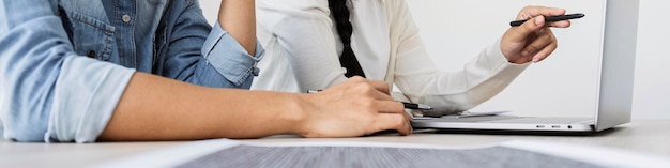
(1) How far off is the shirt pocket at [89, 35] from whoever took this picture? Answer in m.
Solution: It's roughly 1.579 meters from the lens.
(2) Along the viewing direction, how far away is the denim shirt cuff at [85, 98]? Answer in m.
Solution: Maybe 1.350 meters.
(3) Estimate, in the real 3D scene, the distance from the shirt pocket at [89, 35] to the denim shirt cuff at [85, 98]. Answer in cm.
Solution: Just about 24.9 centimeters.
